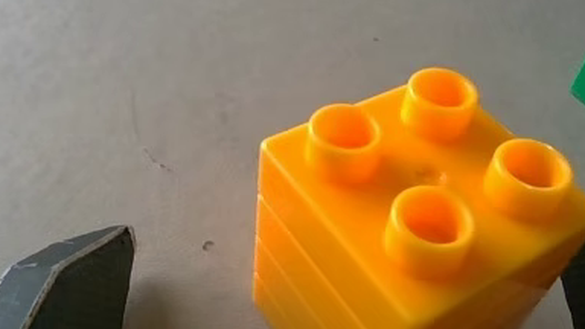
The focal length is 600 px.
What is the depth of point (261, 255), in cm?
9.3
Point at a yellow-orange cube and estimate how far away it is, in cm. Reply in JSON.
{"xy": [419, 262], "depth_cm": 6.7}
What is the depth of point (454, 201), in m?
0.07
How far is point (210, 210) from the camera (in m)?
0.12
